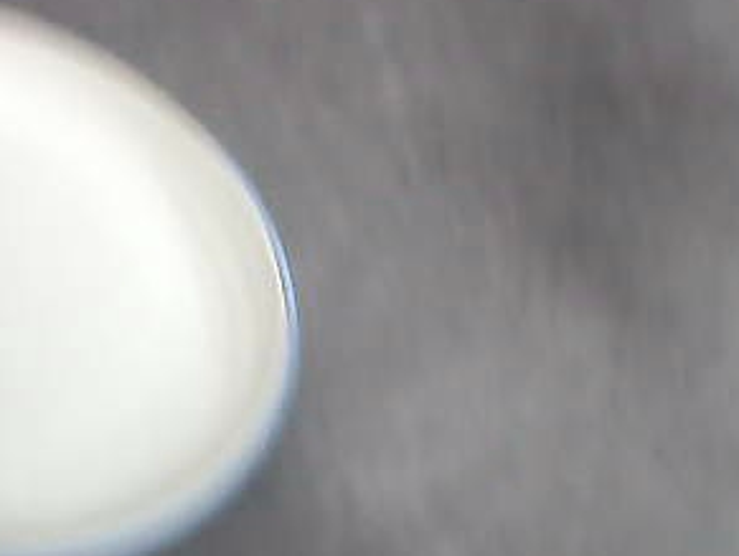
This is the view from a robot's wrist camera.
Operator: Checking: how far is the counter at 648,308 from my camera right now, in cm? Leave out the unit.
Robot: 53.1
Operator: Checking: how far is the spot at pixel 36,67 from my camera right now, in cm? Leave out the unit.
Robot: 41.9
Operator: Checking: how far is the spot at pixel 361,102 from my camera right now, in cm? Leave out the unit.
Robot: 53.7
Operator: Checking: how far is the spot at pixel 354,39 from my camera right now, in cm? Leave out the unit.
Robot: 55.8
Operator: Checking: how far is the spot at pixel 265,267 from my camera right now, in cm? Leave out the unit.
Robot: 41.4
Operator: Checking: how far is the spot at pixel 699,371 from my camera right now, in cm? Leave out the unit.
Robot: 52.0
